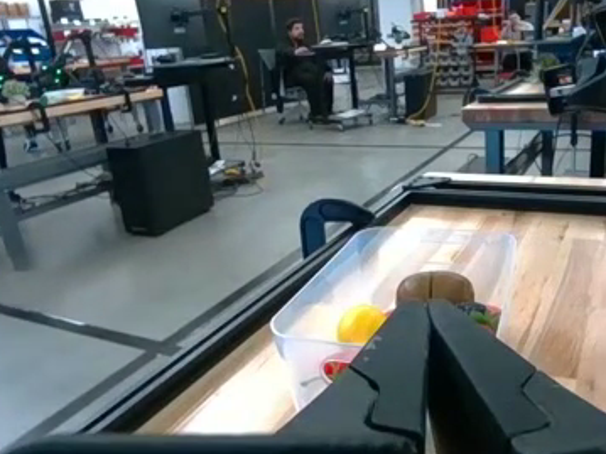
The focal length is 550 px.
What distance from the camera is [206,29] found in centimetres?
448.0

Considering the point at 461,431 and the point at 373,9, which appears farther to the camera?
the point at 373,9

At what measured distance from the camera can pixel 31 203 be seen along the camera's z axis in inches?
142.99

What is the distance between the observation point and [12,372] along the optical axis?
7.261 feet

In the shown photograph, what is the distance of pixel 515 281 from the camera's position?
52.0 cm

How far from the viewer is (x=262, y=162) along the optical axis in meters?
4.94

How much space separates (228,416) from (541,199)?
0.52m

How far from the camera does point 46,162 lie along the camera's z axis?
346.2cm

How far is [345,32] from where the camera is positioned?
521.3 cm

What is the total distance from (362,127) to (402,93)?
0.55 meters

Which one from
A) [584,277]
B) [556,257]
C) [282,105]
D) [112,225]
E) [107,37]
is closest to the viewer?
[584,277]

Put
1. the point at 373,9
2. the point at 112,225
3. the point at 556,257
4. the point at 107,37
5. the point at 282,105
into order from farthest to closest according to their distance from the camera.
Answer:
the point at 282,105, the point at 373,9, the point at 107,37, the point at 112,225, the point at 556,257

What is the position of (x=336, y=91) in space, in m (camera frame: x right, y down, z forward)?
(0.362, -1.392, 5.666)

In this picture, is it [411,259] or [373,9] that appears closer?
[411,259]

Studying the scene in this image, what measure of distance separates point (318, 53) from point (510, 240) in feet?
16.08

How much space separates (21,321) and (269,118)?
12.925ft

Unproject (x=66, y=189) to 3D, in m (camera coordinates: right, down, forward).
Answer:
(-1.596, -0.254, 4.016)

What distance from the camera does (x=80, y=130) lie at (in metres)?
3.92

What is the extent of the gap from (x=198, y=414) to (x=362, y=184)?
3600mm

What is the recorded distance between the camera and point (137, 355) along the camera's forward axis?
2204 mm

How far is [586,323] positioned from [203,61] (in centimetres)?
388.3

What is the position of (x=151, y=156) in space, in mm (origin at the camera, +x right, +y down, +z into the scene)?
(-882, -419, 3406)

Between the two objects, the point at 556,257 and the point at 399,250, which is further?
the point at 399,250
